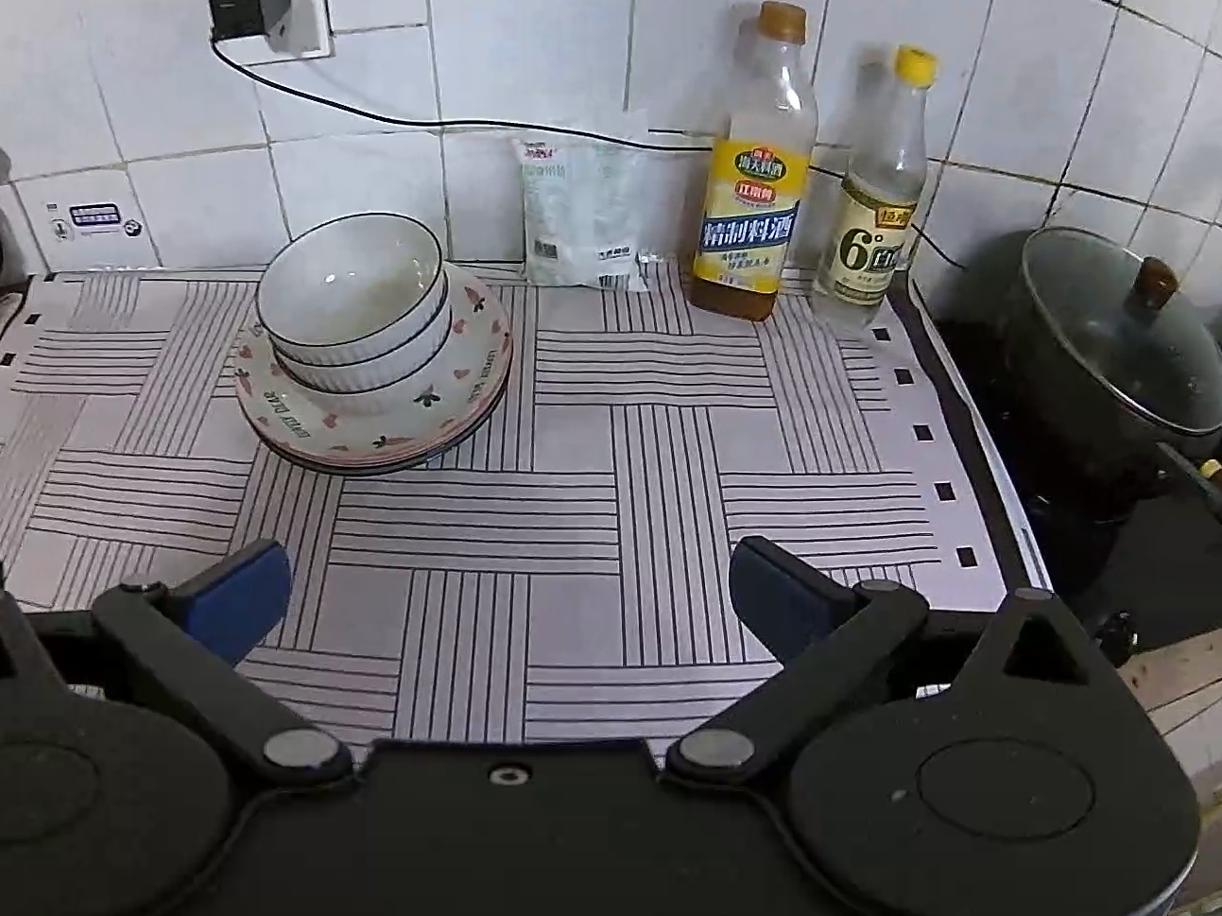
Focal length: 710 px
Tapping the plate at (300, 421) on its right edge sends it which way, toward the centre or away from the centre of the image? Away from the centre.
If this image were split down the middle into two tiles, which tile would hold the part of the plate at (300, 421), right or left? Left.
